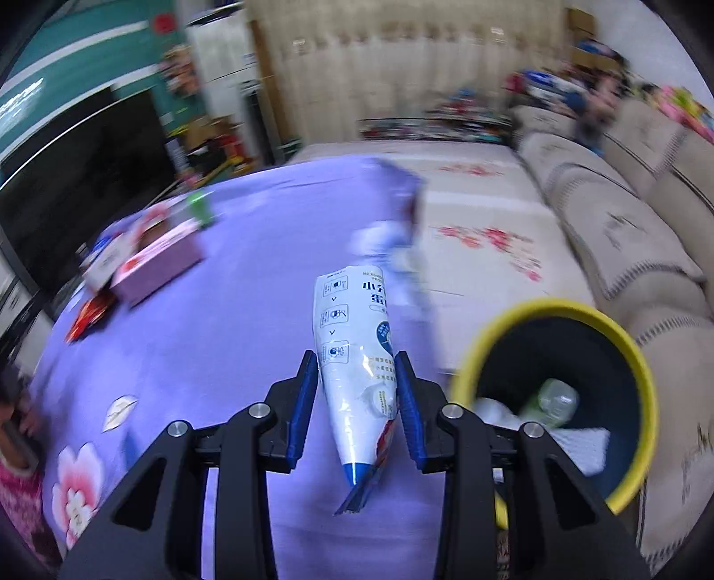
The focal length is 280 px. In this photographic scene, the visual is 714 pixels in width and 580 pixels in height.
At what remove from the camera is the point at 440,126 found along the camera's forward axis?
193.6 centimetres

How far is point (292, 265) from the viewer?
0.251 metres

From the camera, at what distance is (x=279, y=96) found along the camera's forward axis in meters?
2.138

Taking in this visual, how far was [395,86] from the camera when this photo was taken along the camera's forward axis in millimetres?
2044

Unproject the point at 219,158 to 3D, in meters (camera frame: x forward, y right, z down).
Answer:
(1.801, -1.074, -1.066)

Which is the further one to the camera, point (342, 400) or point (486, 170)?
point (486, 170)

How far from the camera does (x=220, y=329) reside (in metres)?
0.212

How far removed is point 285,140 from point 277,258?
2.671 meters

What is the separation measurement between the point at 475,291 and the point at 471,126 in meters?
1.802

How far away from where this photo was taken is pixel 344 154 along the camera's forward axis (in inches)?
76.57

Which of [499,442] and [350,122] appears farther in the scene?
[350,122]

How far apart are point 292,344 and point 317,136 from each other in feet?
9.329

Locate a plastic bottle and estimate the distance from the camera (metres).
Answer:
(554,401), 0.244 metres

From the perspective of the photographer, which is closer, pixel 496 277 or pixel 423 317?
pixel 423 317

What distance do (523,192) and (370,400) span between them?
1.604 metres

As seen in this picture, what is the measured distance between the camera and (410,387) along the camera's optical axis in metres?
0.093

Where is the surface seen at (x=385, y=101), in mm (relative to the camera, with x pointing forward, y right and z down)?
(2173, 296, -1847)

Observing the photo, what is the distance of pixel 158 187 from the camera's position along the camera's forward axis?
5.002ft
